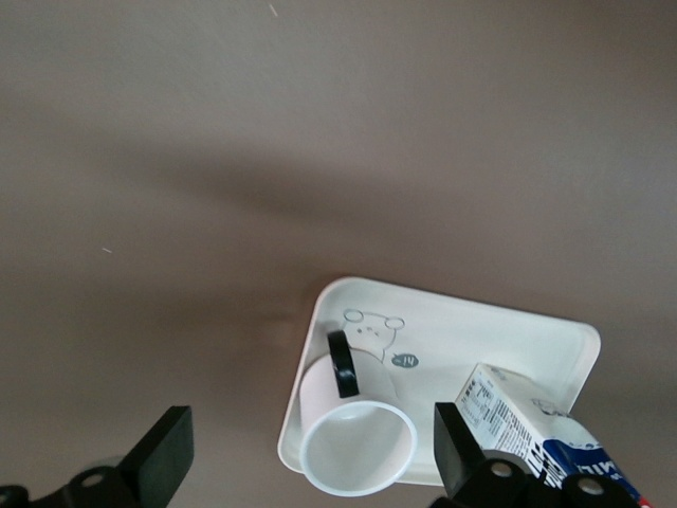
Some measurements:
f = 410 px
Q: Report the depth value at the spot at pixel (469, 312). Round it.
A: 39 cm.
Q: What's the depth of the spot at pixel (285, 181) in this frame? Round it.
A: 33 cm.
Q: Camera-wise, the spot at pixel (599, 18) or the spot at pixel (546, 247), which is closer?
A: The spot at pixel (599, 18).
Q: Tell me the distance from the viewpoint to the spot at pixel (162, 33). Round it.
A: 29 cm.
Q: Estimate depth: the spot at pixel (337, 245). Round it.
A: 35 cm.
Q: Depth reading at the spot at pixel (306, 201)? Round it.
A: 34 cm.
